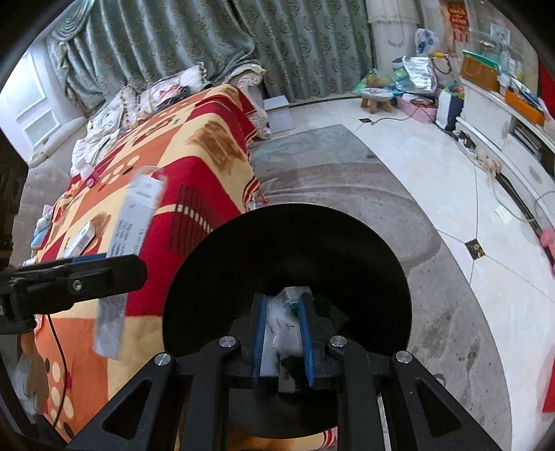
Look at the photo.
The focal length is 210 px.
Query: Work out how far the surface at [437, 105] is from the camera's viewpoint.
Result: The surface at [437, 105] sits about 101.2 cm away.
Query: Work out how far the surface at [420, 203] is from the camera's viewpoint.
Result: The surface at [420, 203] sits about 73.6 cm away.
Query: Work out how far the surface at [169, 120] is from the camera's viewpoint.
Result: The surface at [169, 120] sits about 56.1 cm away.
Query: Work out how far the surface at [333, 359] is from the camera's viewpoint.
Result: The surface at [333, 359] sits about 7.0 cm away.
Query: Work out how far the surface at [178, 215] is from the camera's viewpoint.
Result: The surface at [178, 215] sits about 23.3 cm away.
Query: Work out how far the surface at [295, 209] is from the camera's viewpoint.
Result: The surface at [295, 209] sits about 20.3 cm away.
